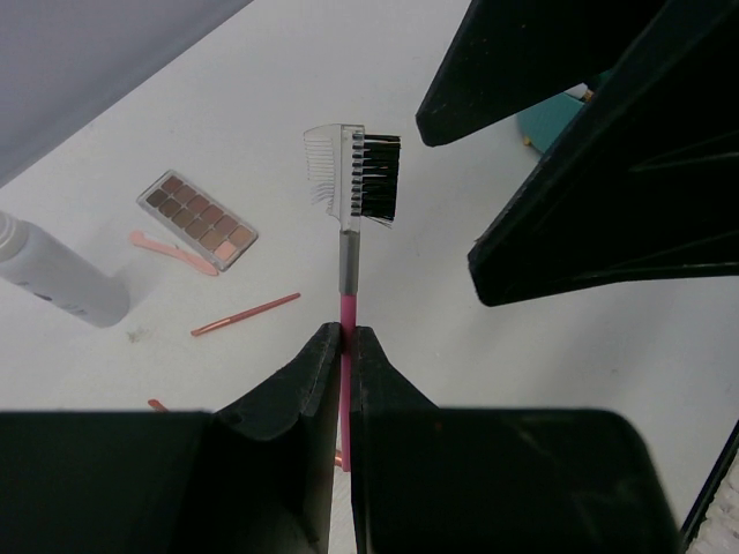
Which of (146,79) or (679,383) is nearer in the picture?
(679,383)

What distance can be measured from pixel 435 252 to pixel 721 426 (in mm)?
269

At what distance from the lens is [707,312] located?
0.391 metres

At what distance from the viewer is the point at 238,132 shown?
0.503m

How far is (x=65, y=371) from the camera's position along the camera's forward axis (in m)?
0.401

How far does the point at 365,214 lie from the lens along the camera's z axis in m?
0.123

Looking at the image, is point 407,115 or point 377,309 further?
point 407,115

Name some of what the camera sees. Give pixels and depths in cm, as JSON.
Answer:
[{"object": "brow brush", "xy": [359, 176], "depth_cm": 11.7}]

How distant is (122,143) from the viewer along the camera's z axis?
506 mm

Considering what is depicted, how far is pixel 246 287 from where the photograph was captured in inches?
16.73

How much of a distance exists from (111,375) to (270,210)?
0.695 ft

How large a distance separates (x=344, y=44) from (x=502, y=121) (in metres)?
0.221

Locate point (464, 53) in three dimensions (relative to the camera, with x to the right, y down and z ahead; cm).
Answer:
(3.2, -7.3, 14.3)

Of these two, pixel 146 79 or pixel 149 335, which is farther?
pixel 146 79

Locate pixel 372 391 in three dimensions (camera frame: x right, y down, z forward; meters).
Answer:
(0.001, 0.021, 0.090)

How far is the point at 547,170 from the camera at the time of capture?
0.079m

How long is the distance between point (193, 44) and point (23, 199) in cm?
28.4

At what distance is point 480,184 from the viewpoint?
45.8 cm
